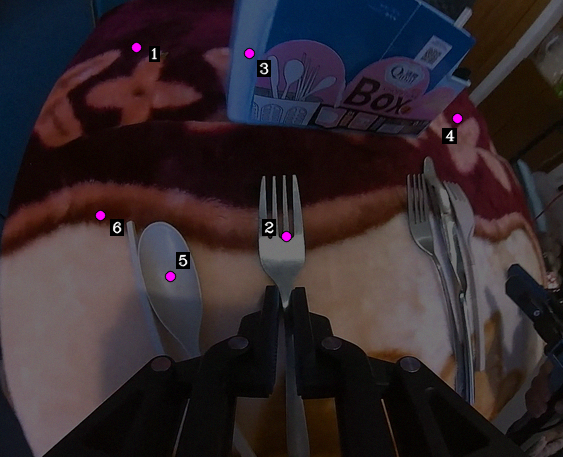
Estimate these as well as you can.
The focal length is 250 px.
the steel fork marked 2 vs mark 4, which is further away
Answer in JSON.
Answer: {"answer": "mark 4"}
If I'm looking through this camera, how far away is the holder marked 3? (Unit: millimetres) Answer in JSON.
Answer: {"answer_mm": 112}
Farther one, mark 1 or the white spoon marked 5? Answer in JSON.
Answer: {"answer": "mark 1"}
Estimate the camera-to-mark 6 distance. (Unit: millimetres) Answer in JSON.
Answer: {"answer_mm": 115}
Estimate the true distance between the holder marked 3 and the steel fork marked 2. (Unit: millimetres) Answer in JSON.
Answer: {"answer_mm": 104}
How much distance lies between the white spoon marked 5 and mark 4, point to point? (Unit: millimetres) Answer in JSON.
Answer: {"answer_mm": 375}
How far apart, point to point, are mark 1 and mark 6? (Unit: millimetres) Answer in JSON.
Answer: {"answer_mm": 187}
